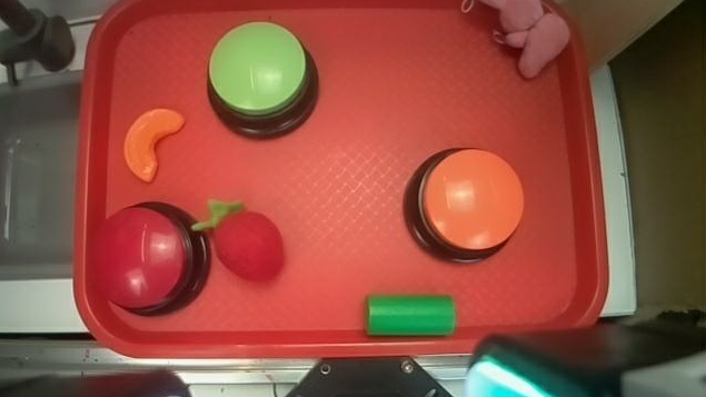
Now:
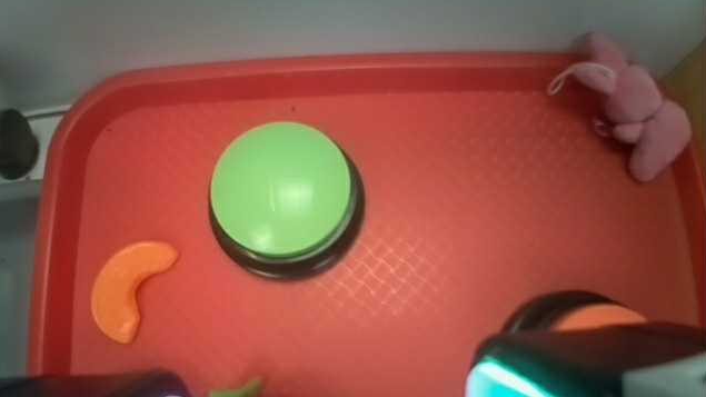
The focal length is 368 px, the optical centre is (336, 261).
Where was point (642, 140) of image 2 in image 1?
[526, 44]
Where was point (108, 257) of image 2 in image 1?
[133, 123]
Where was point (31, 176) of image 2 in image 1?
[70, 68]
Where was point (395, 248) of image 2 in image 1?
[339, 117]
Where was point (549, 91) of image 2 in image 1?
[463, 10]
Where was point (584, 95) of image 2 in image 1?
[490, 12]
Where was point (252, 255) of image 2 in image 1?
[238, 113]
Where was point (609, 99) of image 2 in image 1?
[501, 13]
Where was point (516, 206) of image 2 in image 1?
[429, 92]
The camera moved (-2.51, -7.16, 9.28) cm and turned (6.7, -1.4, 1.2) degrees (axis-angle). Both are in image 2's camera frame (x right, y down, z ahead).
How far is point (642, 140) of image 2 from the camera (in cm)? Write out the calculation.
Same point in image 1: (526, 44)
Lens distortion: too large to triangulate
Depth by eye ≈ 19.9 cm
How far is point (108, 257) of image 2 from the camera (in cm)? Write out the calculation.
Same point in image 1: (133, 123)
Lens distortion: too large to triangulate
Depth by eye ≈ 21.0 cm
